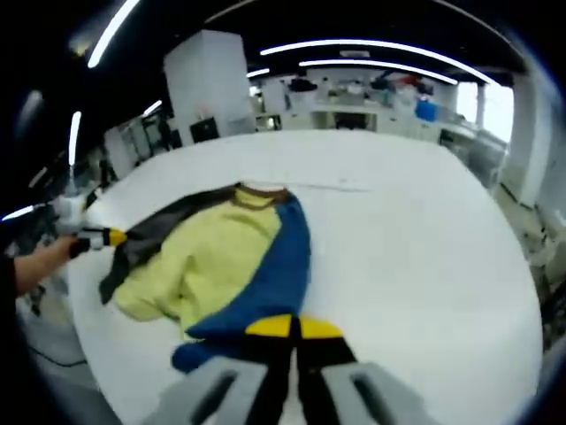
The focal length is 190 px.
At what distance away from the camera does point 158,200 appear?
491 millimetres

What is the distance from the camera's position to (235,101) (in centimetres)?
235.7

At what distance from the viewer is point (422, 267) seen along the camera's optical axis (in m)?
0.207

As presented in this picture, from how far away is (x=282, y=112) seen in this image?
78.11 inches

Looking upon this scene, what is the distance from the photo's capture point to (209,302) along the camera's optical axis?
0.691ft

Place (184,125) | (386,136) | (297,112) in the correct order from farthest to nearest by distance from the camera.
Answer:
(184,125), (297,112), (386,136)

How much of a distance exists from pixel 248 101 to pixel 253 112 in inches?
7.73

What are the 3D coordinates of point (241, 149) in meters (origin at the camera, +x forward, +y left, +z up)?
(0.749, 0.218, 0.360)

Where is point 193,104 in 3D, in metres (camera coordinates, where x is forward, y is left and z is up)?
(2.069, 1.497, 1.920)

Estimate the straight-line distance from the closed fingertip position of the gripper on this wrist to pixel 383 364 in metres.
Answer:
0.112

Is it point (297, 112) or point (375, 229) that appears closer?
point (375, 229)

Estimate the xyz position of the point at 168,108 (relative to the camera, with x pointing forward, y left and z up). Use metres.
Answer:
(2.155, 2.111, 2.100)

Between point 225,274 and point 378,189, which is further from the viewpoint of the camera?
point 378,189

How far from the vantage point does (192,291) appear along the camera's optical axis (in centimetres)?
22.2

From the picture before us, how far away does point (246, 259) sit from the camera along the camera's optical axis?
0.260 m

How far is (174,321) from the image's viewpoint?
0.620 feet

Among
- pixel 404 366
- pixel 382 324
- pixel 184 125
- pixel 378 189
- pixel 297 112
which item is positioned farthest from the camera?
pixel 184 125

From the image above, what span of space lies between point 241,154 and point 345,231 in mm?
577

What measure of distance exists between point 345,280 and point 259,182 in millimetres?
328

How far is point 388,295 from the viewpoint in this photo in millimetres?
191

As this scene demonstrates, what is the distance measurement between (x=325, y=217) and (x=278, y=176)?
0.208m

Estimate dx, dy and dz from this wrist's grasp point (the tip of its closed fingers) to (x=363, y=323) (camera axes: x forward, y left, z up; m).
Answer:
(0.044, -0.066, -0.045)

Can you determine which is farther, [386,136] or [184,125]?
[184,125]

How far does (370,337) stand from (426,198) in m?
0.327

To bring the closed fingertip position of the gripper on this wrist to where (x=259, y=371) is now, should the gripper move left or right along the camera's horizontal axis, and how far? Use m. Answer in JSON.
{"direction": "left", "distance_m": 0.023}

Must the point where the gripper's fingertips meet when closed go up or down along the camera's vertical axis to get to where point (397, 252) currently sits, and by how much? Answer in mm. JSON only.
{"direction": "up", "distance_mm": 23}

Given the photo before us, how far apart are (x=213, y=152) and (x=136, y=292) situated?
2.527 feet
